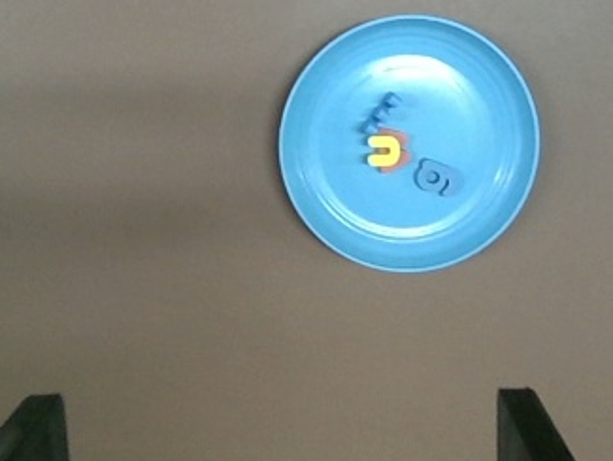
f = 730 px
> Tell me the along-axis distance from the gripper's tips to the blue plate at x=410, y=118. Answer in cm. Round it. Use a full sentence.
Only counting the approach direction, the blue plate at x=410, y=118 is forward of the fingertip plane by 41 cm.
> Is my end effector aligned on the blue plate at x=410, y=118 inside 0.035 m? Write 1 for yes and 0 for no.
0
